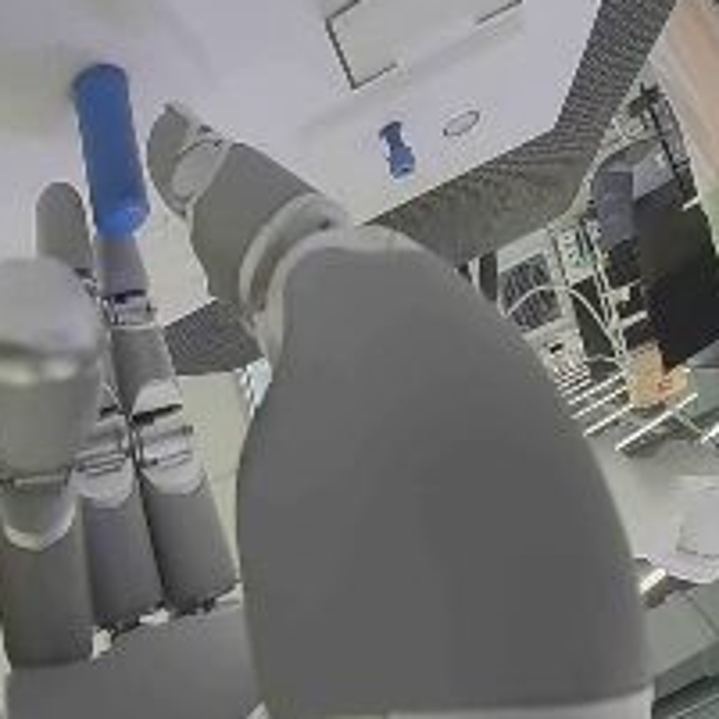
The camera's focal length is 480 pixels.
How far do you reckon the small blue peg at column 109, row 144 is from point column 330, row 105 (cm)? 10.8
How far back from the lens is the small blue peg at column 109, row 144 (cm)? 11.2
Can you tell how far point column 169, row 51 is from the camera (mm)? 129
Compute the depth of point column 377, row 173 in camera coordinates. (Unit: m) 0.281
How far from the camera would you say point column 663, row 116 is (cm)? 176.7
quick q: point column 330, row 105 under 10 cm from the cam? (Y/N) N
